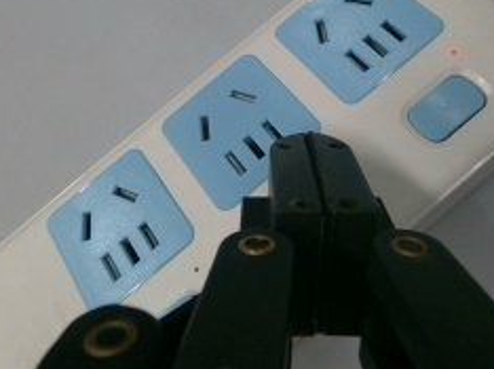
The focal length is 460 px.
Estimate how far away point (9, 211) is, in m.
0.171
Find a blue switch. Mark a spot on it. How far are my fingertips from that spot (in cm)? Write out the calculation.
Where the fingertips would meet: pixel (295, 163), depth ≈ 11.2 cm
Blue switch: pixel (446, 106), depth ≈ 11.1 cm
Forward = object depth - fingertip depth = 11.1 - 11.2 = -0.1 cm
Right of the fingertips ≈ 3.7 cm
Down from the fingertips ≈ -1.4 cm
Total distance = √(forward² + right² + down²) = √((-0.1)² + 3.7² + (-1.4)²) = 4.0 cm
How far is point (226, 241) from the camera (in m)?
0.070
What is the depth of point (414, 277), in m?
0.061
